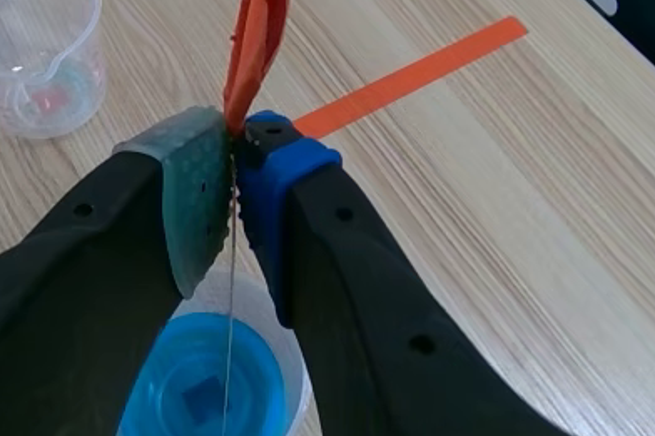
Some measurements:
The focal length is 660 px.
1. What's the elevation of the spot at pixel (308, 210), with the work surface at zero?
11.2 inches
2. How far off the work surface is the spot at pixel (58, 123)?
0.6 inches
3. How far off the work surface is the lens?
14.5 inches
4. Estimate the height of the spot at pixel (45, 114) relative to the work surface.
1.1 inches
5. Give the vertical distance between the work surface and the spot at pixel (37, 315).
11.6 inches
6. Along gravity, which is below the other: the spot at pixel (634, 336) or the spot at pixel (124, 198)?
the spot at pixel (634, 336)
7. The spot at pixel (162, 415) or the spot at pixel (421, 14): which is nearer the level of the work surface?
the spot at pixel (421, 14)
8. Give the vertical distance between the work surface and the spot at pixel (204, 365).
1.1 inches
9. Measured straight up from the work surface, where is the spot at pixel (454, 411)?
12.1 inches
